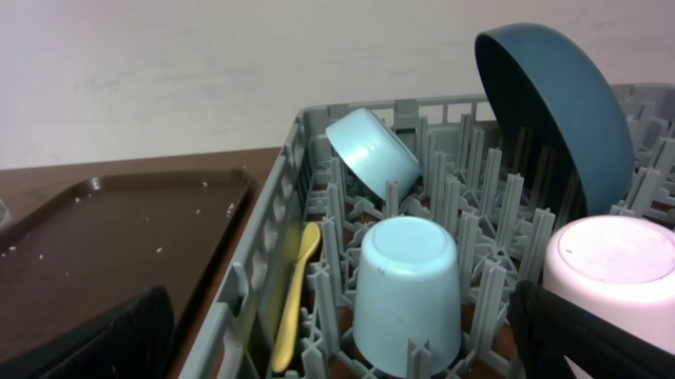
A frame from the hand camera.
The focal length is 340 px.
I wonder if the point at x=300, y=241 is further away from the camera than the point at x=158, y=63.
Answer: no
Which one's nearer, the point at x=371, y=31 or the point at x=599, y=248? Use a full sentence.
Answer: Of the point at x=599, y=248 and the point at x=371, y=31, the one nearer the lens is the point at x=599, y=248.
Answer this for the image: the point at x=36, y=138 closer to the camera than the point at x=84, y=266?
Answer: no
Depth estimate for the point at x=271, y=61, please. In inches, please. Use a full sentence.
Answer: The point at x=271, y=61 has a depth from the camera of 21.6 inches.
